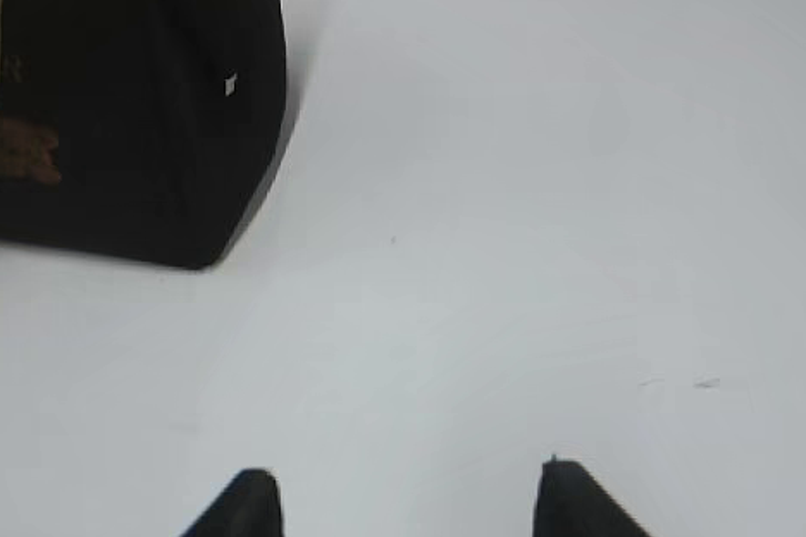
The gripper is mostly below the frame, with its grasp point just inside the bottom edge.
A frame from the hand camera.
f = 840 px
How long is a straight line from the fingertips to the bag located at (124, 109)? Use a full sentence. Measured at the fingertips, my distance to the bag located at (124, 109) is 29.5 cm.
